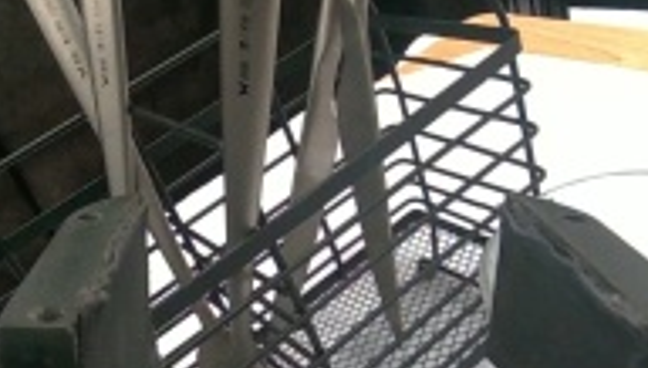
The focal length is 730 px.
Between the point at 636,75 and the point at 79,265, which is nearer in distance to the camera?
the point at 79,265

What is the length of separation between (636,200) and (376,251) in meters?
0.101

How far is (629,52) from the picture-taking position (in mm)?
483

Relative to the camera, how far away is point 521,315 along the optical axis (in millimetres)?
96

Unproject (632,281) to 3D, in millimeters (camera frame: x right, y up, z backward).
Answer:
(33, -11, -82)

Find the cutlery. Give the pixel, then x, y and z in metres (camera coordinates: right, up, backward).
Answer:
[251,126], at (-0.017, 0.013, -0.167)

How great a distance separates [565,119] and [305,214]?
264 millimetres

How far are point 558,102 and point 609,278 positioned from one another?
36.3 centimetres

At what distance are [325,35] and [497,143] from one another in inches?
6.91

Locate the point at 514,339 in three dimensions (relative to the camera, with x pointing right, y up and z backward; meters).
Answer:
(0.025, -0.020, -0.098)

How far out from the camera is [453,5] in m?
1.515

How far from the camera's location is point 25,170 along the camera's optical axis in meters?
1.102

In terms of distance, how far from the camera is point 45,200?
1.136 metres

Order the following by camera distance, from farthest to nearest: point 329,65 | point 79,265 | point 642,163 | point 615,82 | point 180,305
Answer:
1. point 615,82
2. point 642,163
3. point 329,65
4. point 180,305
5. point 79,265

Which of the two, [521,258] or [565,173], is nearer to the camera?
[521,258]

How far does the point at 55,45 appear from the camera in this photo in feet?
0.721

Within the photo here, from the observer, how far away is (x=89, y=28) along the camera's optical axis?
0.214m

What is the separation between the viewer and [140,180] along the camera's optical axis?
228mm
